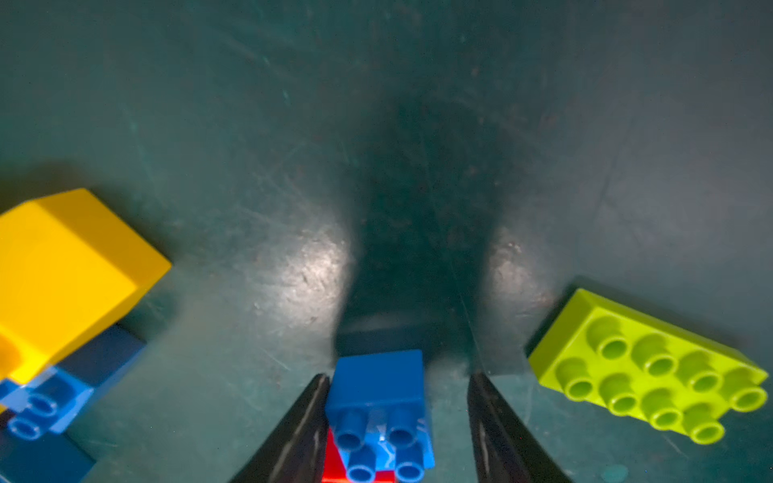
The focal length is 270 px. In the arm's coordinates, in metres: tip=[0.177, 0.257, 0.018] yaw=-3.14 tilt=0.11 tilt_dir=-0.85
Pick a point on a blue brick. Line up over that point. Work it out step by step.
Blue brick: pixel (376, 381)
Going straight down, the gripper lands at: (391, 393)
Error right in the image ≈ -0.005 m
Error up in the image ≈ 0.012 m
Image right, in the arm's axes = (cos(yaw), sin(yaw)) = (cos(-3.14), sin(-3.14)) = (-1.000, -0.002)
Image up, in the arm's axes = (-sin(yaw), cos(yaw)) = (0.002, -1.000)
Move = error right × image right + error up × image up = -0.005 × (-1.000, -0.002) + 0.012 × (0.002, -1.000) = (0.005, -0.012) m
Goal = tip + move = (0.177, 0.257) + (0.005, -0.012) = (0.182, 0.245) m
Distance to move = √(0.005² + (-0.012)²) = 0.013 m
Lined up before moving (within 0.02 m)? 0.013 < 0.02, so yes
